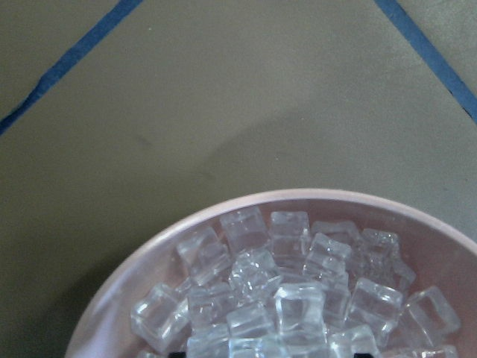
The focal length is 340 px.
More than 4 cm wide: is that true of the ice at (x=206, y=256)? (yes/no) no
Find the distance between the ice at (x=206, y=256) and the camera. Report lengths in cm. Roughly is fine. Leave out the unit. 18
